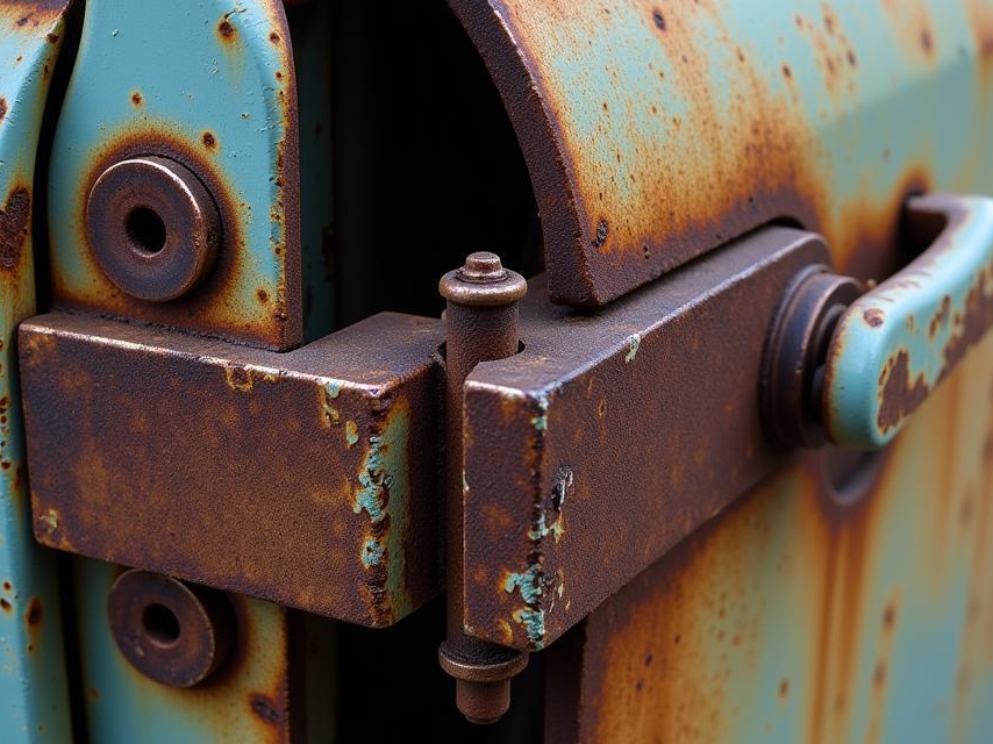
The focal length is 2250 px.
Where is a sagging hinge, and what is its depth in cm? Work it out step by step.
Position in the image: (505, 424)
Edges: (34, 517), (991, 324)
Size in the image = sqrt((991 - 34)**2 + (517 - 324)**2) = 976 px
True size ~ 21.4 cm
Distance from the camera = focal length * true size / size in the image = 2250 * 21.4 / 976 = 49.3 cm
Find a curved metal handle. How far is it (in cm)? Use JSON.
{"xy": [920, 317], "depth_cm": 58.7}
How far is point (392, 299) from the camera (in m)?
0.58
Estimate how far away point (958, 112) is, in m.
0.73
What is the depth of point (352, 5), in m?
0.53
